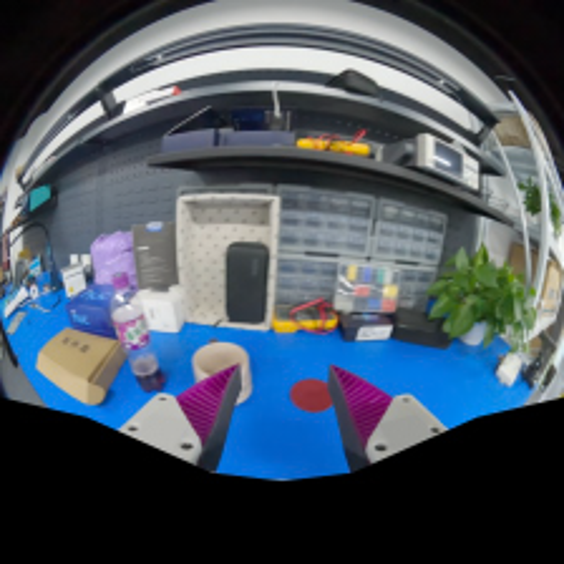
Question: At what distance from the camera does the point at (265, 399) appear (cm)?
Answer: 37.0

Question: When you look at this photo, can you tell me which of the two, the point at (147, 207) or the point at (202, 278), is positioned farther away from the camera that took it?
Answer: point at (147, 207)

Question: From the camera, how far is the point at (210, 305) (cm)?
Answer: 65.3

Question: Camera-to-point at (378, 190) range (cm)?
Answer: 68.9

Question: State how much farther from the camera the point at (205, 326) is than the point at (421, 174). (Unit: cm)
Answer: 19.9

